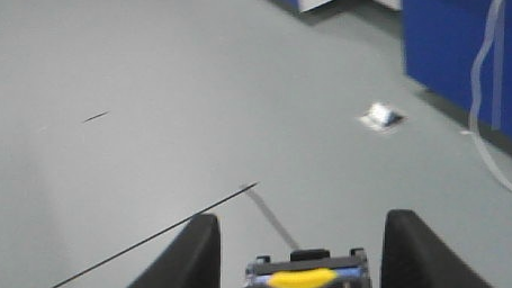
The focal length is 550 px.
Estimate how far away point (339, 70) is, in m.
2.057
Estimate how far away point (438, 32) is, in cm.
155.9
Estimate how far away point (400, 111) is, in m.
1.792
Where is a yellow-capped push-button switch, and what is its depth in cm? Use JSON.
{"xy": [310, 280], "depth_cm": 11.4}
